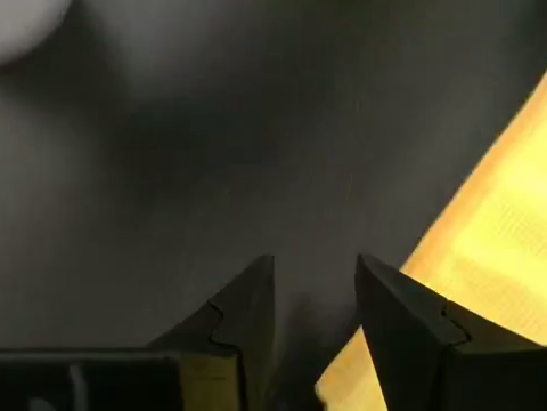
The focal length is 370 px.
The segment joining the surface at 441,123 and the surface at 31,107 has a length of 0.220 metres.
In this photo, of the surface at 441,123 and the surface at 31,107, the one closer to the camera is the surface at 441,123.
Between the surface at 1,380 and the surface at 455,186, the one that lies farther from the camera is the surface at 455,186.
